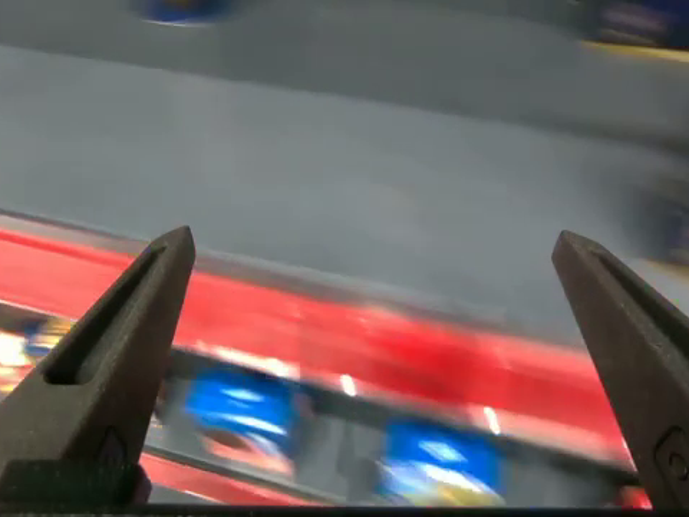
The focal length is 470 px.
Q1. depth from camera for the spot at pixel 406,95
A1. 245 mm

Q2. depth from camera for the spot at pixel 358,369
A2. 186 mm

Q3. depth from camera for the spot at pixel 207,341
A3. 200 mm

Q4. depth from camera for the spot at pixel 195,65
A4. 267 mm

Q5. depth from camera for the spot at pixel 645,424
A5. 86 mm

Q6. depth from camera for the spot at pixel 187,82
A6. 257 mm

